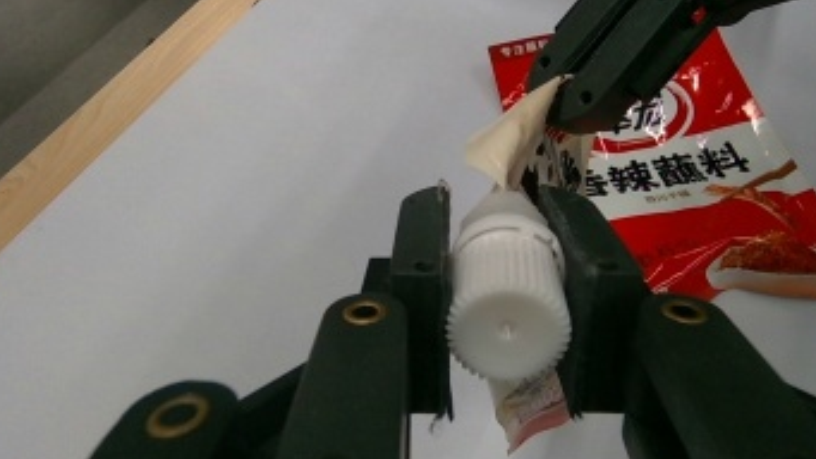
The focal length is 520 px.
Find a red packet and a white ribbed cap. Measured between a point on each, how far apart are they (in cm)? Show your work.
Red packet: at (704, 194), depth ~ 29.6 cm
White ribbed cap: at (510, 326), depth ~ 8.1 cm
Gap in the image plane ~ 14.3 cm
Depth gap = 29.6 - 8.1 = 21.5 cm
Total distance = sqrt(gap in the image plane**2 + depth gap**2) = sqrt(14.3**2 + 21.5**2) = 25.8 cm
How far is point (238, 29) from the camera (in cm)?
44.9
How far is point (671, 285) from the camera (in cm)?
26.2
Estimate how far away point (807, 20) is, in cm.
37.7
